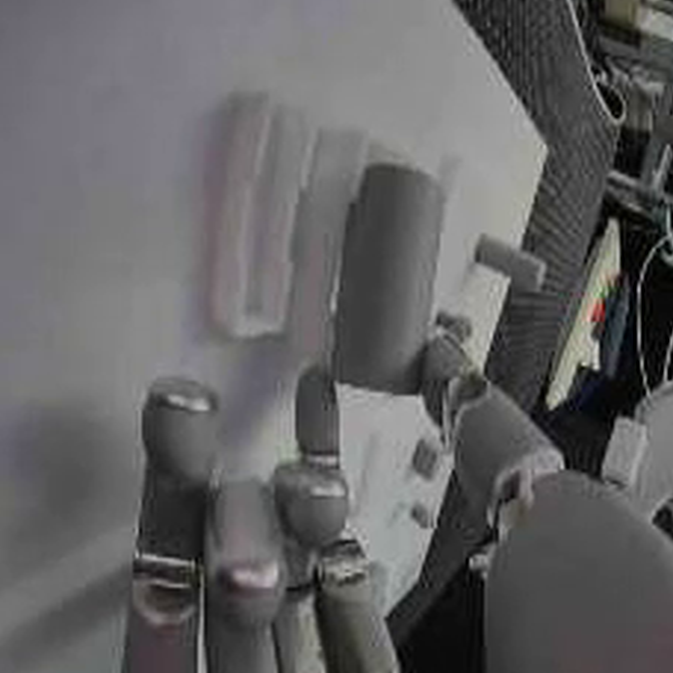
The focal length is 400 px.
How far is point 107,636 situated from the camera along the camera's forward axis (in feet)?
0.378

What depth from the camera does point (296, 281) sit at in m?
0.145

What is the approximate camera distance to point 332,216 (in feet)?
0.482

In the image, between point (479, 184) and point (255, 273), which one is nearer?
point (255, 273)

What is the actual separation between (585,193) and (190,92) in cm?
49.7

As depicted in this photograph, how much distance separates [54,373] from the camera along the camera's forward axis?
9.0cm

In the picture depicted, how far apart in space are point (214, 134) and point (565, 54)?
30.9 centimetres

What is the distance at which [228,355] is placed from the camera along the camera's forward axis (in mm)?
133

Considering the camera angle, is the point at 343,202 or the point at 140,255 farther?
the point at 343,202

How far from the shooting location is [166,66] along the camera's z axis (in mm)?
92

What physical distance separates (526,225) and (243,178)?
271 mm

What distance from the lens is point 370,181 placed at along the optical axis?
0.127m

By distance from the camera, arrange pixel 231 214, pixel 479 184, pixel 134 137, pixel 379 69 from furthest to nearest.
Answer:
pixel 479 184, pixel 379 69, pixel 231 214, pixel 134 137

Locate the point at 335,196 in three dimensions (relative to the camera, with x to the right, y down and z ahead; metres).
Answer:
(-0.001, -0.041, 0.146)

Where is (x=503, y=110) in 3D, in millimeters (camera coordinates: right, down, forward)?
(94, -115, 220)

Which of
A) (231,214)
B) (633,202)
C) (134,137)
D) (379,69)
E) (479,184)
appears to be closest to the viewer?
(134,137)

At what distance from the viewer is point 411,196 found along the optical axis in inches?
4.84

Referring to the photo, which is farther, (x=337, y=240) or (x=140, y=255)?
(x=337, y=240)

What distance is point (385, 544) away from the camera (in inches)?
11.43

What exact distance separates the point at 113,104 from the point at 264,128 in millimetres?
44

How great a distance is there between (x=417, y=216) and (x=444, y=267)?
0.100 metres

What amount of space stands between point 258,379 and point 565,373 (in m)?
1.404

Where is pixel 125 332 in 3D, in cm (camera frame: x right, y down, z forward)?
(-5.8, -0.3, 10.4)
